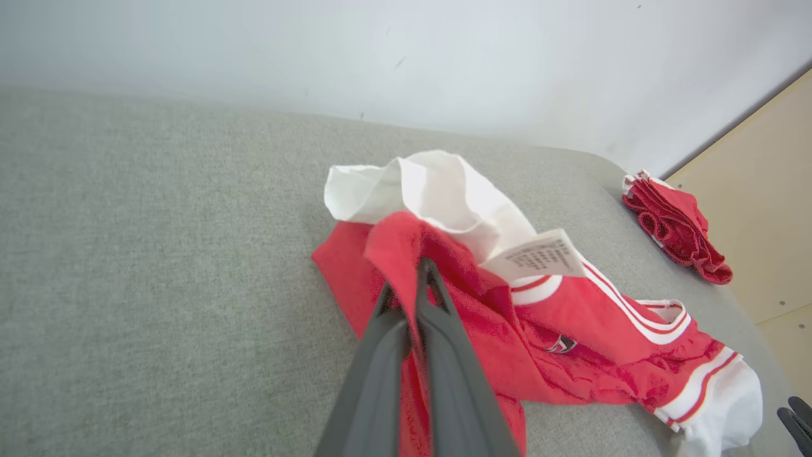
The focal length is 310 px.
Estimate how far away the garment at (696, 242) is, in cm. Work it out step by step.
True size ≈ 17.7 cm
Edges: (633, 176), (731, 279)
Size in pixels = √((731 − 633)² + (279 − 176)²) = 142 px
Depth = focal length × true size / size in pixels = 310 × 17.7 / 142 = 38.6 cm
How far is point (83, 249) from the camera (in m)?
0.14
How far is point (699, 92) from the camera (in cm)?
78.8
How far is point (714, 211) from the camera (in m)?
1.12
